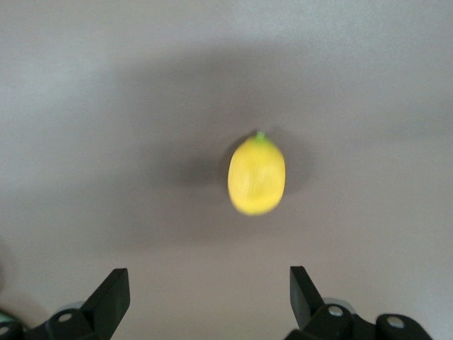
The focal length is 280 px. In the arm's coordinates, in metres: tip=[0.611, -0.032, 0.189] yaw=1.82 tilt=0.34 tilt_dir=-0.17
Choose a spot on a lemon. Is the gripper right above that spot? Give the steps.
Lemon: at (257, 166)
Going straight down, the gripper lands at: (234, 177)
Offset right in the image ≈ 0.023 m
Offset up in the image ≈ 0.013 m
Image right, in the arm's axes = (cos(yaw), sin(yaw)) = (cos(1.82), sin(1.82)) = (-0.247, 0.969)
Image up, in the arm's axes = (-sin(yaw), cos(yaw)) = (-0.969, -0.247)
Move = offset right × image right + offset up × image up = 0.023 × (-0.247, 0.969) + 0.013 × (-0.969, -0.247) = (-0.018, 0.019) m
New position = tip + move = (0.611, -0.032) + (-0.018, 0.019) = (0.593, -0.013) m
Distance to move = √((-0.018)² + 0.019²) = 0.026 m
Lined up (within 0.02 m)? 0.026 ≥ 0.02, so no
